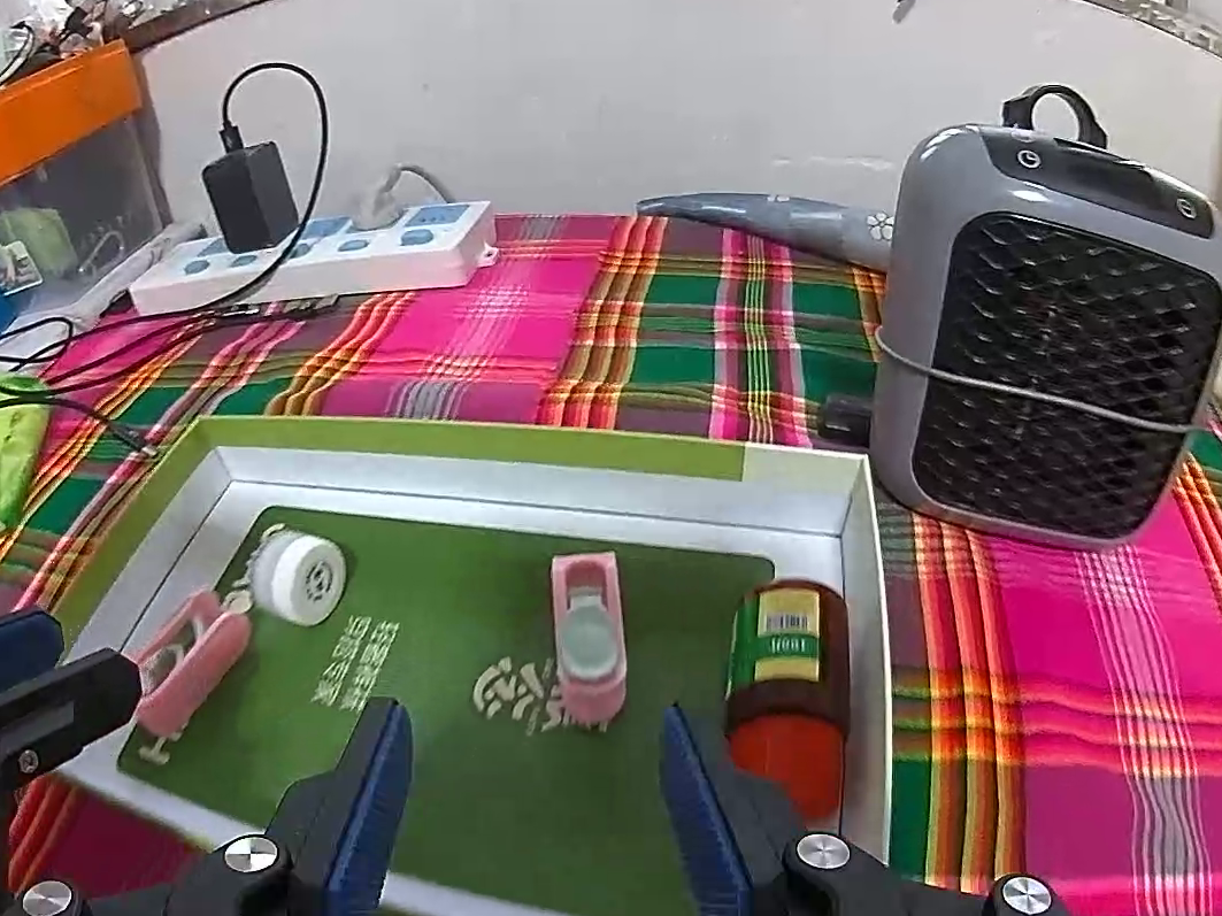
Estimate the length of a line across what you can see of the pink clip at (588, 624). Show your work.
Physical size ≈ 4.7 cm
Edges: (584, 554), (595, 723)
Size in pixels = √((595 - 584)² + (723 - 554)²) = 169 px
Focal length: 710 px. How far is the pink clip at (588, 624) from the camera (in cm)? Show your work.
Distance from the camera = focal length × physical size / size in pixels = 710 × 4.7 / 169 = 19.7 cm
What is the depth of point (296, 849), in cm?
7.8
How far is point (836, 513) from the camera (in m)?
0.206
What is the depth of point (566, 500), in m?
0.233
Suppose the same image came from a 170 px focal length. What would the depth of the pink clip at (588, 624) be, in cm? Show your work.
Distance from the camera = focal length × physical size / size in pixels = 170 × 4.7 / 169 = 4.7 cm
